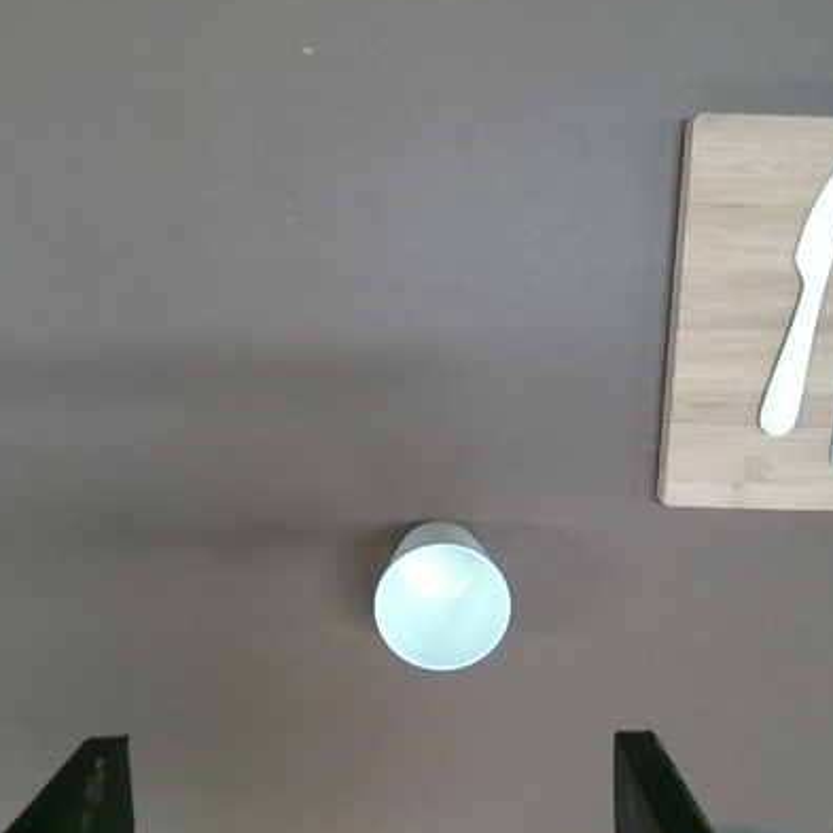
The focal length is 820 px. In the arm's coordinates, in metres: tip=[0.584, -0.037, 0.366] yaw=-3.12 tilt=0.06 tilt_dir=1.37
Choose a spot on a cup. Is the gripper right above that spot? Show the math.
Cup: at (444, 598)
Spot straight below the gripper: (412, 439)
Gap right in the image: about 0.019 m
Gap up in the image: about -0.103 m
Image right, in the arm's axes = (cos(yaw), sin(yaw)) = (cos(-3.12), sin(-3.12)) = (-1.000, -0.022)
Image up, in the arm's axes = (-sin(yaw), cos(yaw)) = (0.022, -1.000)
Move = gap right * image right + gap up * image up = 0.019 * (-1.000, -0.022) + (-0.103) * (0.022, -1.000) = (-0.021, 0.103) m
New position = tip + move = (0.584, -0.037) + (-0.021, 0.103) = (0.563, 0.066) m
Length of the move = sqrt((-0.021)^2 + 0.103^2) = 0.105 m
Lined up (within 0.02 m)? 0.105 >= 0.02, so no
